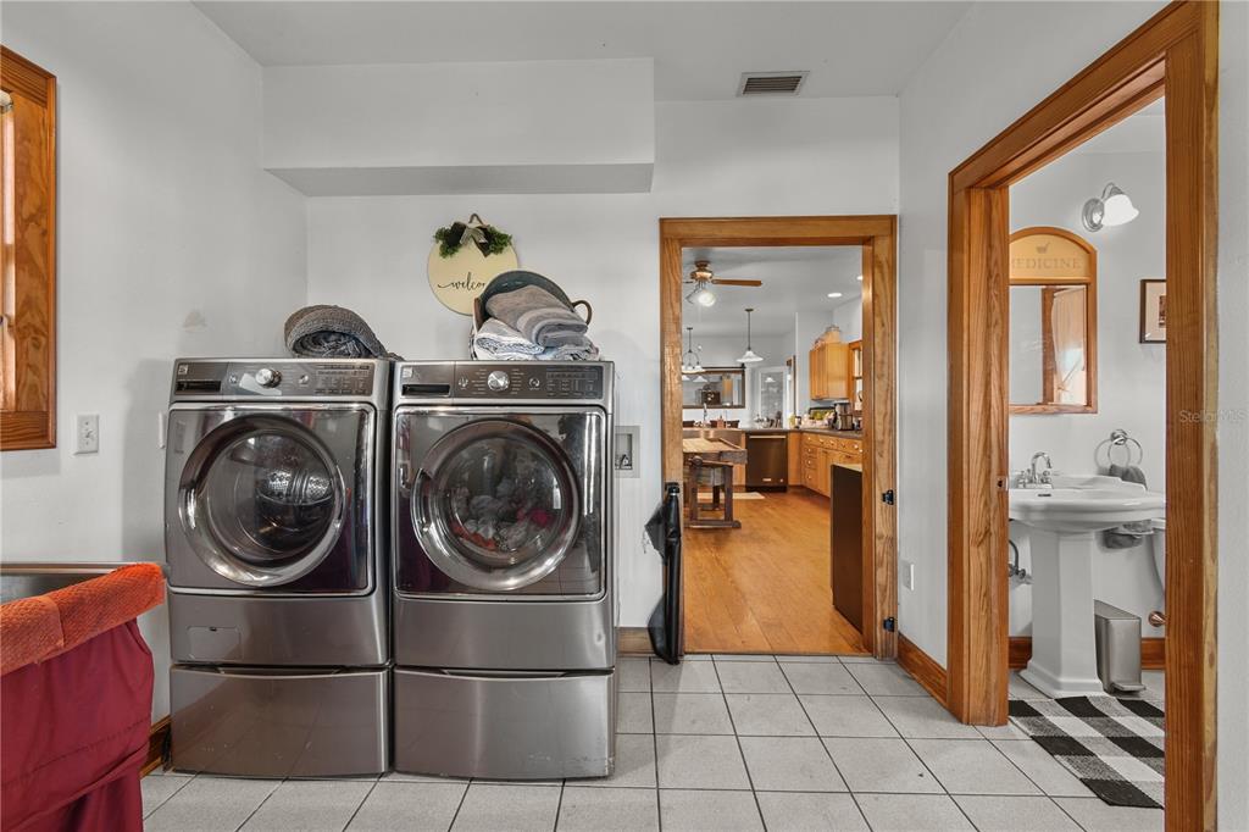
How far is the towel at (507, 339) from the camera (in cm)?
197.7
